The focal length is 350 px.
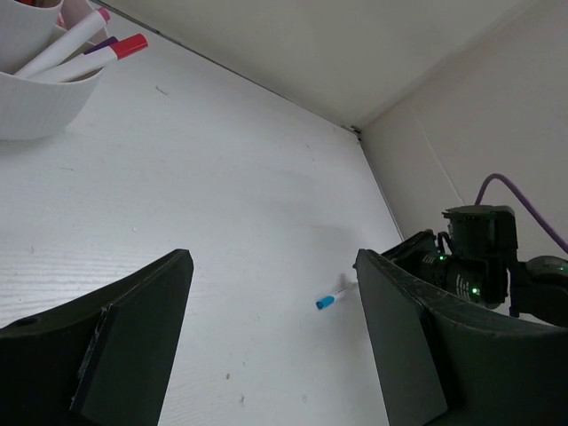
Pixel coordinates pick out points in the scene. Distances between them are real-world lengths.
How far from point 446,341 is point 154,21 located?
62.6cm

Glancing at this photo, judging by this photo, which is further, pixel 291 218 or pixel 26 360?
pixel 291 218

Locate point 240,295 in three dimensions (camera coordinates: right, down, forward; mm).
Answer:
(-54, 90, 401)

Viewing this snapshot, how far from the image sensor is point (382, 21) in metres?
0.661

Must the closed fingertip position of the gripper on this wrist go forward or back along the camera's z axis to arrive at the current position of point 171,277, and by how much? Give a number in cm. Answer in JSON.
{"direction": "back", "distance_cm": 2.5}

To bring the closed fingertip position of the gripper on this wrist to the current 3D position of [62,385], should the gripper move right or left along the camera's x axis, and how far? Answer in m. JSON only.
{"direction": "left", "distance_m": 0.036}

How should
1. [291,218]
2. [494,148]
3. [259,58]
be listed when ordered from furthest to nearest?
[494,148] > [259,58] > [291,218]

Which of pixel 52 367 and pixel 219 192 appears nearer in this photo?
pixel 52 367

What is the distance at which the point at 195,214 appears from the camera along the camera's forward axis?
41.1 centimetres

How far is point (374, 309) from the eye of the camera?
0.397 ft

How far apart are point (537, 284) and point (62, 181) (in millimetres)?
491

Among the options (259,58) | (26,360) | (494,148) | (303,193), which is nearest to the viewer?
(26,360)

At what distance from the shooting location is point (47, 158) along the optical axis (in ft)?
1.040

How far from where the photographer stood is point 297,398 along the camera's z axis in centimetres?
38.9

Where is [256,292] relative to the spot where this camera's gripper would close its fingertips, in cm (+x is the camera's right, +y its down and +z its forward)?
(-3.0, 7.4, 27.3)

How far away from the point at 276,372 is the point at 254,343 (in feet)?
0.136

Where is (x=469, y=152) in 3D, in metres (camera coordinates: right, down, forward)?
(0.425, -0.154, 0.804)

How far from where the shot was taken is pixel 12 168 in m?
0.292

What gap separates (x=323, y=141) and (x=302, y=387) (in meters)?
0.520

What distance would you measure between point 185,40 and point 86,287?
1.513ft

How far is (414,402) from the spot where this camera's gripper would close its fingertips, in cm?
8.0

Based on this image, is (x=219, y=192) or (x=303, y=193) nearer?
(x=219, y=192)

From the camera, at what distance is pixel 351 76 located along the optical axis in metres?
0.775

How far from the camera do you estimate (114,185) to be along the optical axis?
0.353 m

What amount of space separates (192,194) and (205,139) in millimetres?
104

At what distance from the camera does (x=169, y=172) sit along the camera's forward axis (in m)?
0.413

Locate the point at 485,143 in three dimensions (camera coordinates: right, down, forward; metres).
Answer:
(0.451, -0.169, 0.779)
